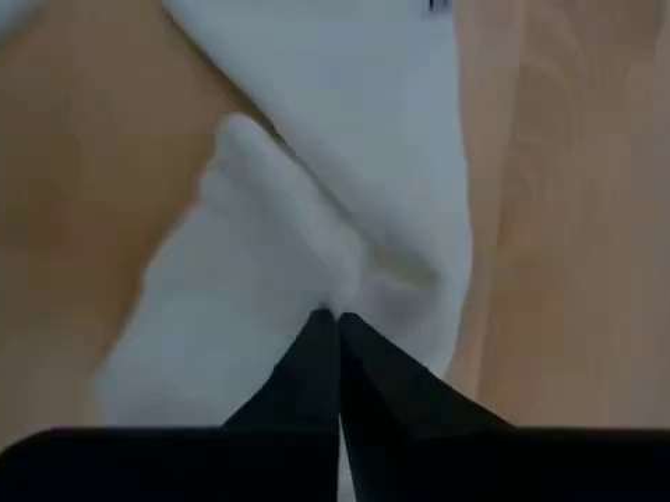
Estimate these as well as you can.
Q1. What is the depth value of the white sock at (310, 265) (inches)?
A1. 5.0 inches

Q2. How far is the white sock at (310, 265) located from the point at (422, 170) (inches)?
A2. 1.6 inches

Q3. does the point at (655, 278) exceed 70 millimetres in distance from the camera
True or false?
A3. true

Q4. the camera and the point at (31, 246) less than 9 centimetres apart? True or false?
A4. false

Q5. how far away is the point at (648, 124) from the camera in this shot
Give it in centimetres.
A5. 14.5 centimetres

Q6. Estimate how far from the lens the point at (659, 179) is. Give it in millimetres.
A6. 148 millimetres

